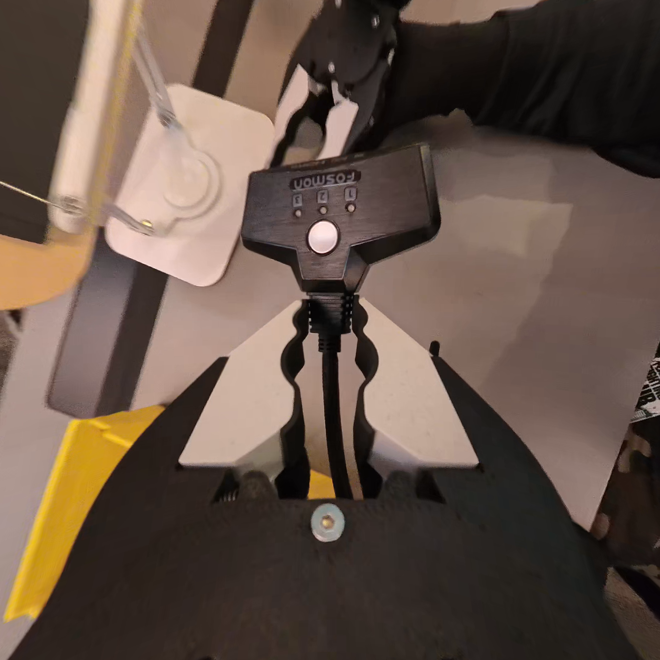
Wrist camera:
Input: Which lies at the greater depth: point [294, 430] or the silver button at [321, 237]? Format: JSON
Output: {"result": "silver button at [321, 237]"}
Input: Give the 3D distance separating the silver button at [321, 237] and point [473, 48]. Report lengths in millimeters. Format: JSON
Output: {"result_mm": 255}
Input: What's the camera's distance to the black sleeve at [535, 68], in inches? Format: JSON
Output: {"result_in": 9.7}
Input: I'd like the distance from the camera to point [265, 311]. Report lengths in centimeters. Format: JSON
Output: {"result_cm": 34.7}
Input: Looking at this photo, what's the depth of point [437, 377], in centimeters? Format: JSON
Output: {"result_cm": 8.5}
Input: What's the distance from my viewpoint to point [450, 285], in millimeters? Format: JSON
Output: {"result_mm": 327}
